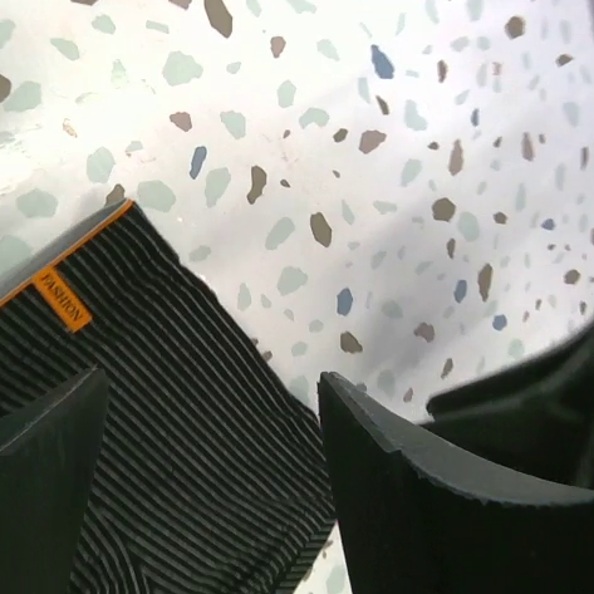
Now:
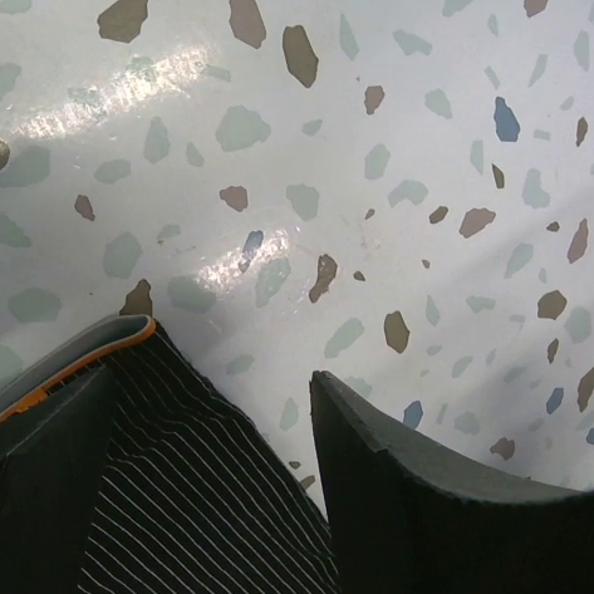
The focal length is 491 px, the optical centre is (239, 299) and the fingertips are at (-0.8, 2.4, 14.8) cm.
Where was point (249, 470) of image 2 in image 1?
[217, 336]
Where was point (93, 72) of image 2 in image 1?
[67, 26]
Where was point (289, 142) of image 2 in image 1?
[218, 78]
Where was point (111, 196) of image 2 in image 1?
[88, 119]
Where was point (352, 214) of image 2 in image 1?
[272, 134]
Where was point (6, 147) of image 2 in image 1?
[8, 81]
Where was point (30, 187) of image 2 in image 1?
[28, 112]
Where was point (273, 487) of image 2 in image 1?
[239, 354]
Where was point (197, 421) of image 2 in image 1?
[171, 288]
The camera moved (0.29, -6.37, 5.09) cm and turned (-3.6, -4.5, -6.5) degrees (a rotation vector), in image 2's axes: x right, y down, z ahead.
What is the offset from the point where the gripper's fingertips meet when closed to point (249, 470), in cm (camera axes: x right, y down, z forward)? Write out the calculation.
Match in image 1: (217, 336)
Lens distortion: small
With the camera's turn undone = (217, 336) rotated by (3.6, 4.5, 6.5) degrees = (253, 305)
Shift in y = 305 − 470 = -165 px
Pixels from centre = 305 − 299 = 6 px
Depth = (focal length × move down − pixels from centre × move ahead) / shift = (491 × (-6.37) − 6 × 5.09) / (-165) = (-3127.67 − 30.54) / (-165) = -3158.21 / (-165) = 19.1 cm
Right of the camera = (x − centre x) × depth / focal length = (249 − 239) × 19.1 / 491 = 0.4 cm
Down from the camera = (y − centre y) × depth / focal length = (470 − 299) × 19.1 / 491 = 6.7 cm
From the fingertips = (right, down, depth) − fingertips = (0.4, 6.7, 19.1) − (-0.8, 2.4, 14.8) = (1.2, 4.3, 4.3) cm
Would closing now pinch that exact spot? no
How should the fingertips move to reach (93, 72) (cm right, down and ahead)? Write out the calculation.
Match in image 1: (67, 26)
Lens distortion: small
With the camera's turn undone = (67, 26) rotated by (3.6, 4.5, 6.5) degrees = (137, -25)
Shift in y = -25 − 72 = -97 px
Pixels from centre = -25 − 299 = -324 px
Depth = (focal length × move down − pixels from centre × move ahead) / shift = (491 × (-6.37) − (-324) × 5.09) / (-97) = (-3127.67 − (-1649.16)) / (-97) = -1478.51 / (-97) = 15.2 cm
Right of the camera = (x − centre x) × depth / focal length = (93 − 239) × 15.2 / 491 = -4.5 cm
Down from the camera = (y − centre y) × depth / focal length = (72 − 299) × 15.2 / 491 = -7.0 cm
From the fingertips = (right, down, depth) − fingertips = (-4.5, -7.0, 15.2) − (-0.8, 2.4, 14.8) = (-3.7, -9.4, 0.4) cm
Would closing now pinch that exact spot? no
